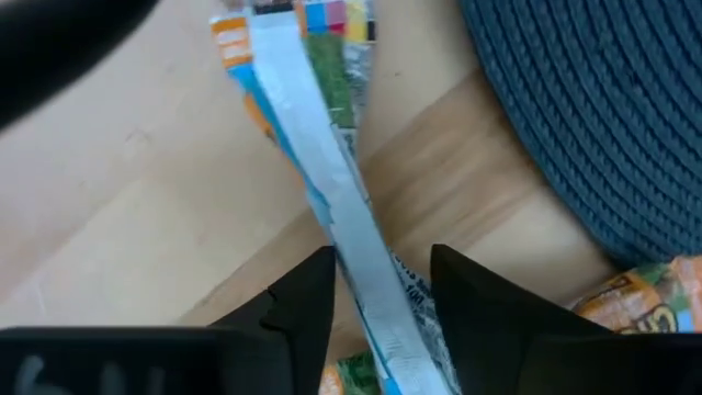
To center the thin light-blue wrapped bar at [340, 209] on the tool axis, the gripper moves 1.4 centimetres left and 2.1 centimetres up.
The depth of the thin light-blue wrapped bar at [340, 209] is 9.6 centimetres.
